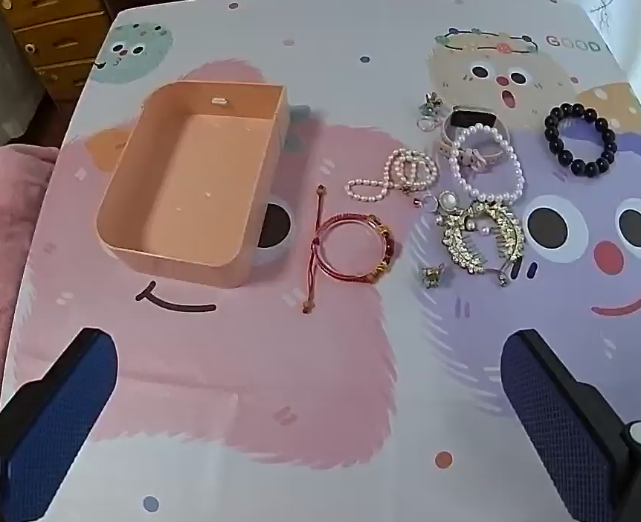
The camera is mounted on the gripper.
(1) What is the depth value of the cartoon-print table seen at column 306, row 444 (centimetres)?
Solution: That's 31.1 cm.
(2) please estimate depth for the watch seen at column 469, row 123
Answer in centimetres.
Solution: 41.1 cm or so.
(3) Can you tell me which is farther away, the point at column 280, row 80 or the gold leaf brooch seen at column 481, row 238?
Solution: My answer is the point at column 280, row 80.
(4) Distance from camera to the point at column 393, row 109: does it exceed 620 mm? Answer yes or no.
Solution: No
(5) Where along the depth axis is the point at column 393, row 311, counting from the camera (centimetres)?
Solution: Depth: 34.8 cm.
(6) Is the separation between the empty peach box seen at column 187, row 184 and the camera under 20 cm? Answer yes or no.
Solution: No
